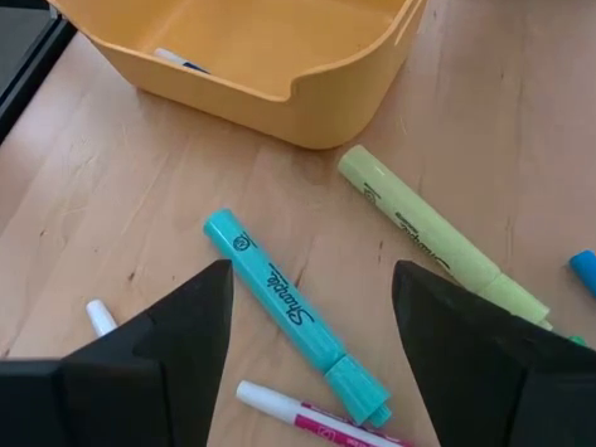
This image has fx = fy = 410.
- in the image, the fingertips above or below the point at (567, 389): Above
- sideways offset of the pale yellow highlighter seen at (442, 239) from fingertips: 6.9 centimeters right
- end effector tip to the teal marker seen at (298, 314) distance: 7.8 centimeters
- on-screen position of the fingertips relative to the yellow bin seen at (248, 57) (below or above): Below
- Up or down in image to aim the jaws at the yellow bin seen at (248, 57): Up
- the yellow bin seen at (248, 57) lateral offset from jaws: 2.7 centimeters left
